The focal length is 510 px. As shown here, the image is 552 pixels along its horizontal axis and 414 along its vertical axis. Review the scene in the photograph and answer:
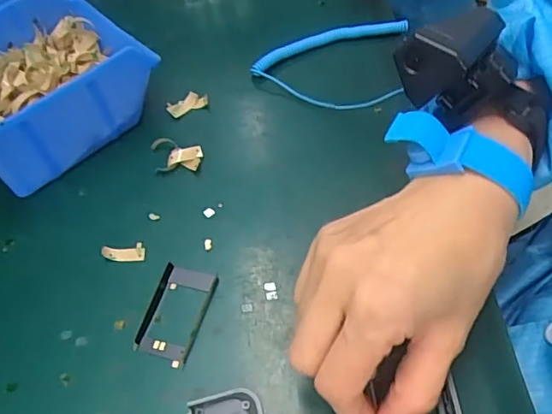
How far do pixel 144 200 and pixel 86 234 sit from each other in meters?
0.042

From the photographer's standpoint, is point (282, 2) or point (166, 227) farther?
point (282, 2)

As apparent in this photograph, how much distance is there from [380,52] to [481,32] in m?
0.158

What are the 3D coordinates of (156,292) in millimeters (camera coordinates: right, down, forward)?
(-70, 50, 296)

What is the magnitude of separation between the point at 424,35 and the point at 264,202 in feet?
0.471

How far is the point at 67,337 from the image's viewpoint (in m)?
0.284

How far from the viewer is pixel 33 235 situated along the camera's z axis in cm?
32.5

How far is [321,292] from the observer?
21.7 centimetres

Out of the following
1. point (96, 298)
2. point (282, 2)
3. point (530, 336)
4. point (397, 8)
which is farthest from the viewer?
point (397, 8)

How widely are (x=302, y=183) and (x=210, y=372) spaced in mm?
134

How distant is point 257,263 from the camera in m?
0.301

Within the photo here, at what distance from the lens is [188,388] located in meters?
0.262

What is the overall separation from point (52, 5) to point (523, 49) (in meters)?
0.336

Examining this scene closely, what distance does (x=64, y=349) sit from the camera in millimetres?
280

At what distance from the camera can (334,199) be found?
32.9 centimetres

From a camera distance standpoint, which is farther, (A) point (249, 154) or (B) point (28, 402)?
(A) point (249, 154)

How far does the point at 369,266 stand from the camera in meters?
0.208

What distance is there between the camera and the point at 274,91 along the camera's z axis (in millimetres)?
387

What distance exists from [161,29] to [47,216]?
0.658 feet

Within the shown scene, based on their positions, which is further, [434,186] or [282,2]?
[282,2]

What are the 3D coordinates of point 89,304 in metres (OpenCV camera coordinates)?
(-0.108, 0.057, 0.293)

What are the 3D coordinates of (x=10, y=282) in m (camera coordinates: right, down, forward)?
(-0.160, 0.046, 0.306)

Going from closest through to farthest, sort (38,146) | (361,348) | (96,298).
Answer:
(361,348) < (96,298) < (38,146)
